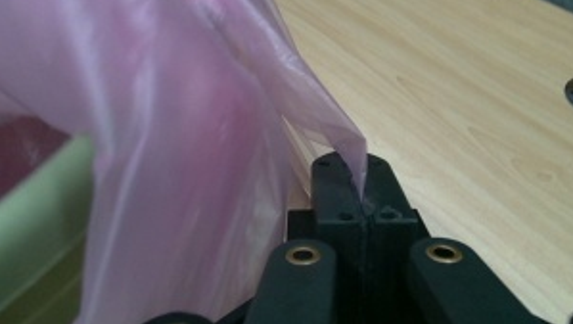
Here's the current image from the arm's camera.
<question>Find the distance between the spot at column 424, row 255 and the camera.</question>
<answer>I'd say 0.069 metres.</answer>
<question>Find the distance between the spot at column 510, row 92 and the camera.</question>
<answer>I'd say 0.324 metres.</answer>
<question>Find the distance between the spot at column 420, row 41 and the camera.</question>
<answer>I'd say 0.373 metres.</answer>
<question>Find the distance between the spot at column 522, row 208 and the camera.</question>
<answer>I'd say 0.265 metres.</answer>
<question>Find the distance between the spot at column 483, row 6 and the camera.</question>
<answer>I'd say 0.393 metres.</answer>
<question>Find the distance between the spot at column 520, row 114 and the camera.</question>
<answer>I'd say 0.311 metres.</answer>
